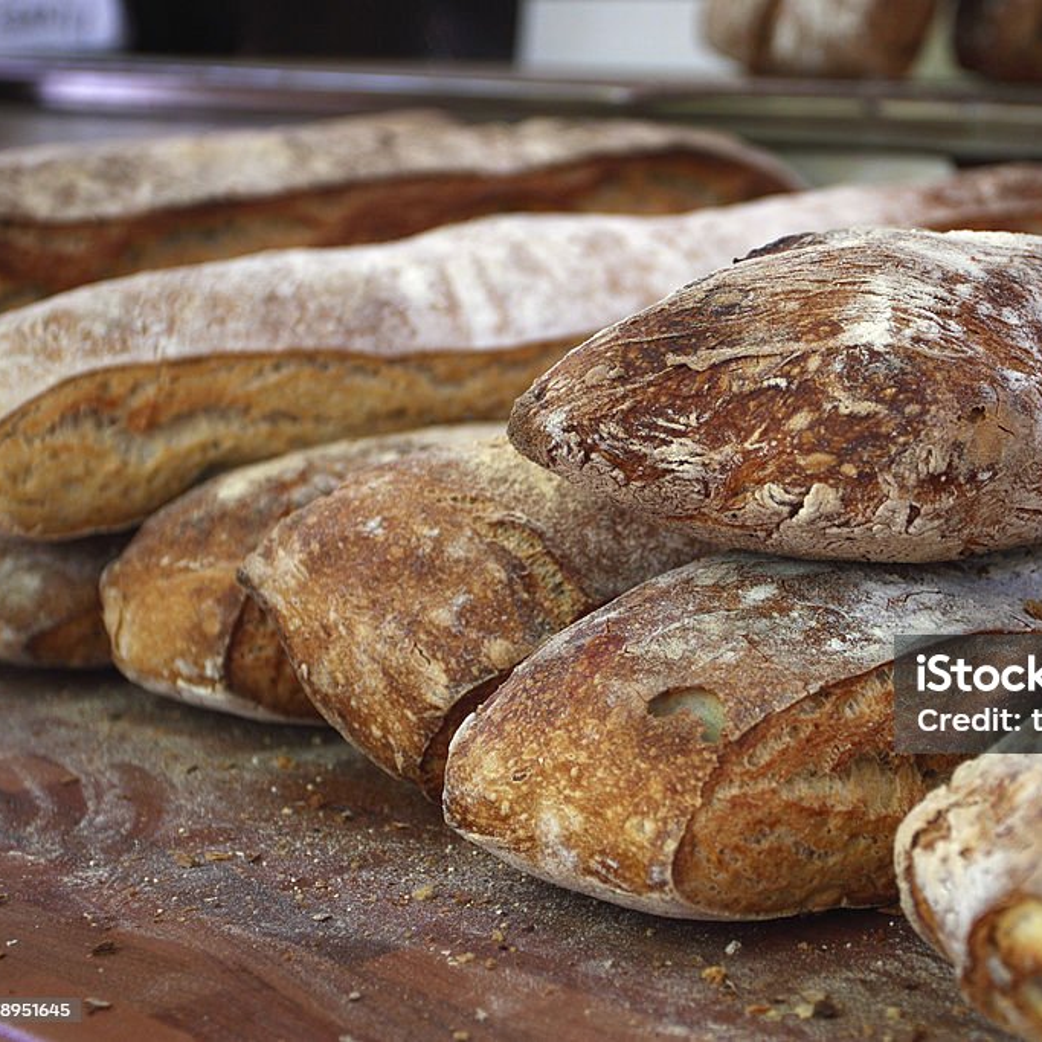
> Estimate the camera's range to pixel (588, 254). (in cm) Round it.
Roughly 99 cm.
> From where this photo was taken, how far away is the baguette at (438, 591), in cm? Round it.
81 cm, roughly.
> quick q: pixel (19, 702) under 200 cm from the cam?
yes
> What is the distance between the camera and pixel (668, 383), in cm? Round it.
73 cm.
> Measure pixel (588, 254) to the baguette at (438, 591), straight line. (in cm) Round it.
Roughly 23 cm in a straight line.
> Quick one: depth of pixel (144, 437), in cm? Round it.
It's roughly 93 cm from the lens.
